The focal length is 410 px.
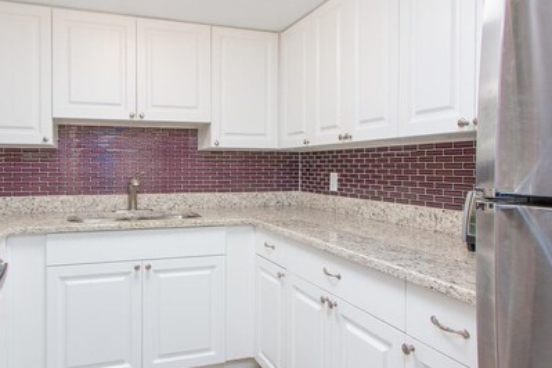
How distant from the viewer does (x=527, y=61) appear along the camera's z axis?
2.46 ft

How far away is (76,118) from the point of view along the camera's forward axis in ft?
7.55

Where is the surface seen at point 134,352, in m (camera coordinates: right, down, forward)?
(-0.74, 0.88, 2.12)

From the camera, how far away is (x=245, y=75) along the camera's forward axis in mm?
2693

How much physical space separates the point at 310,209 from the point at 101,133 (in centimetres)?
149

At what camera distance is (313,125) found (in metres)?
2.37

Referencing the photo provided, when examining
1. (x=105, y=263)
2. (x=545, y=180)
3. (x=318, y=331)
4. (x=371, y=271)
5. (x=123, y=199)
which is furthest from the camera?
(x=123, y=199)

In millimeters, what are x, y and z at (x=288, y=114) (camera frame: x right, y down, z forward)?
(72, -449, 2655)

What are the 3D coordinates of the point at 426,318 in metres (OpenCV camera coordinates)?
(0.41, 0.37, 1.20)

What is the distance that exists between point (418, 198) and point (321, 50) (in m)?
0.94

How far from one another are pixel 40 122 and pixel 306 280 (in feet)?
5.50

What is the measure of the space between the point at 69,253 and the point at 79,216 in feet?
1.37

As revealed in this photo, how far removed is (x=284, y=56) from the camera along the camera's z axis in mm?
2716

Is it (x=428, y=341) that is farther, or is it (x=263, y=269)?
(x=263, y=269)

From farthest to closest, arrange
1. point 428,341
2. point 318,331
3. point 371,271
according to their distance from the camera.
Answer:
point 318,331 → point 371,271 → point 428,341

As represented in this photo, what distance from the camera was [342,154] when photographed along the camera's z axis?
2.67m

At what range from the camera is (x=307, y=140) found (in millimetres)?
2434

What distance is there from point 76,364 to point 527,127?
2.17 metres

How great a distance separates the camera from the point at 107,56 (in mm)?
2330

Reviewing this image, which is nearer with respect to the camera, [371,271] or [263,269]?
[371,271]

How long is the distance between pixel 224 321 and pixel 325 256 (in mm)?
940

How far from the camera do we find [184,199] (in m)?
2.79

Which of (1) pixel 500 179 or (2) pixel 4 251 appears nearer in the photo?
(1) pixel 500 179
